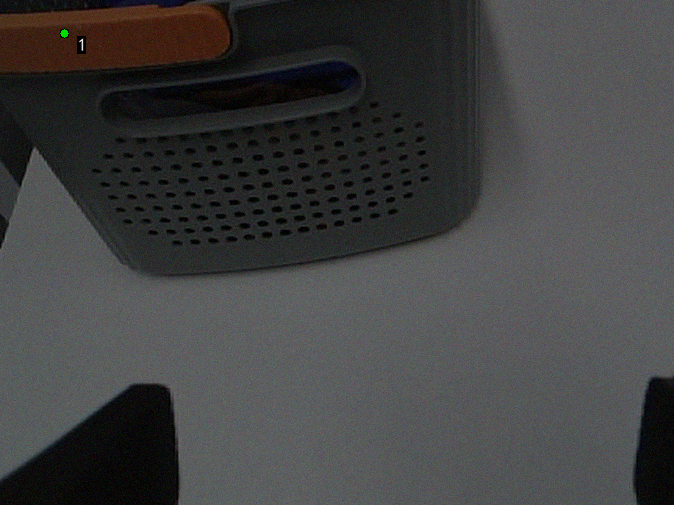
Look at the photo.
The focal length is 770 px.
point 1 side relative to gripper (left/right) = left
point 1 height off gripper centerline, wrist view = 3.7 centimetres up
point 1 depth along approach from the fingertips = 22.0 centimetres
